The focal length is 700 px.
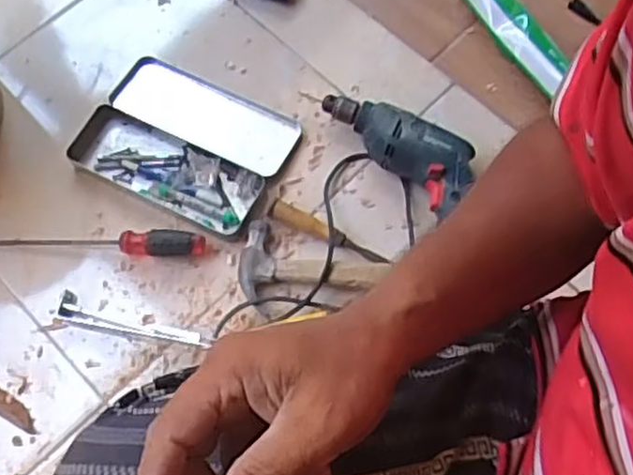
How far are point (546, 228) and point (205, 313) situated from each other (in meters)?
0.527

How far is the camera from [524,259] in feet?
1.425

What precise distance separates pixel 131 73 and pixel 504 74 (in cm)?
53.5

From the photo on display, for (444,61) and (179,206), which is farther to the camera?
(444,61)

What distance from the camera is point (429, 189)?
33.89 inches

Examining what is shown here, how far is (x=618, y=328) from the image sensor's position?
334 mm

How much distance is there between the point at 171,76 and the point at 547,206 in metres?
0.678

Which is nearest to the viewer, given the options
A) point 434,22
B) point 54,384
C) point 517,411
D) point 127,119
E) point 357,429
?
point 357,429

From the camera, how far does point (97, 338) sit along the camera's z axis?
85.5 centimetres

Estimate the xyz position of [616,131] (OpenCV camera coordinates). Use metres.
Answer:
(0.158, -0.055, 0.367)

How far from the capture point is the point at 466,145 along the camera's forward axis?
2.913ft

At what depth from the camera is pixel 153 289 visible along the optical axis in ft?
2.917

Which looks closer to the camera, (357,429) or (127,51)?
(357,429)

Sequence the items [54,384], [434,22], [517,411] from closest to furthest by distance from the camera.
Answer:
[517,411], [54,384], [434,22]

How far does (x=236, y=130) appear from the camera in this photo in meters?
0.957

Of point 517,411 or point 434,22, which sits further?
point 434,22

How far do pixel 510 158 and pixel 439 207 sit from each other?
374mm

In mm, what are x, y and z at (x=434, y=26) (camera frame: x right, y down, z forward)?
(200, -356, 1184)

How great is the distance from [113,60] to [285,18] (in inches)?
9.98

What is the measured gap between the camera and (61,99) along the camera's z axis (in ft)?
3.330

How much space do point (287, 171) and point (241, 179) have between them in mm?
64

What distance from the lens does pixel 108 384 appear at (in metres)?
0.842

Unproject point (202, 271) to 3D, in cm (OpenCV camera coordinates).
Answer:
(-14.3, 4.3, 88.3)
